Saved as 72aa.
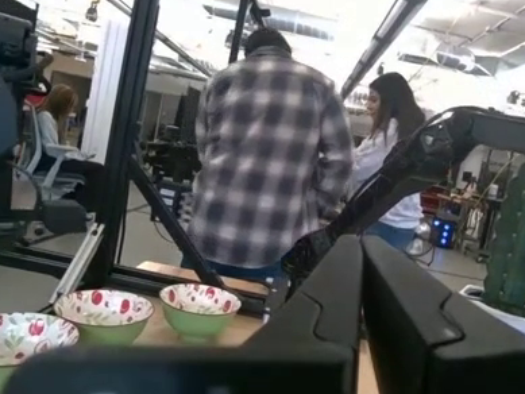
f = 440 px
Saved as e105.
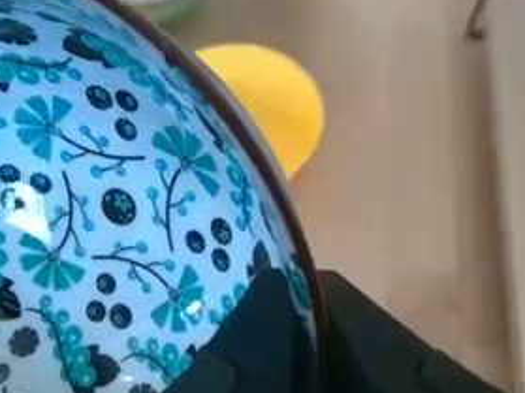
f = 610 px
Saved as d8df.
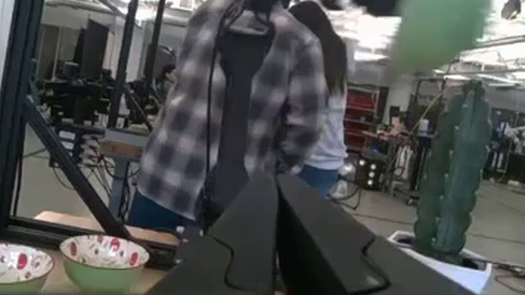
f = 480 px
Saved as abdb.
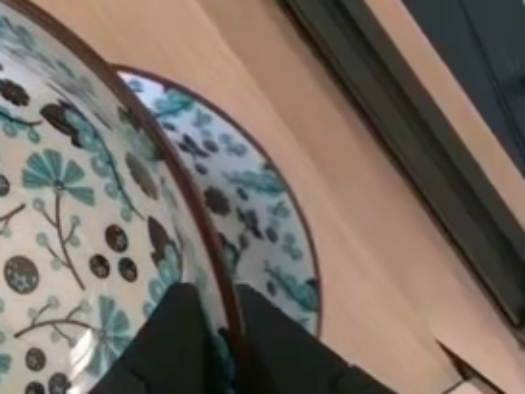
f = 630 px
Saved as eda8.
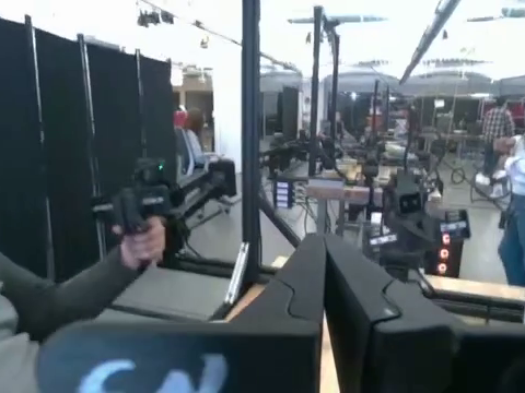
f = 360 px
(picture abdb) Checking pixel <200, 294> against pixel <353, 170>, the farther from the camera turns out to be pixel <353, 170>.
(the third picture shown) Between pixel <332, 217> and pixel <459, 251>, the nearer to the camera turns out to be pixel <332, 217>.
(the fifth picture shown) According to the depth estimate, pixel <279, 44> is 3.55m from the camera.
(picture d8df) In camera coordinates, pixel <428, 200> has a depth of 0.60m.
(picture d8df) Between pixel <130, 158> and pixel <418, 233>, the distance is 1.17m.
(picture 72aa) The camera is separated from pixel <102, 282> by 0.71m.
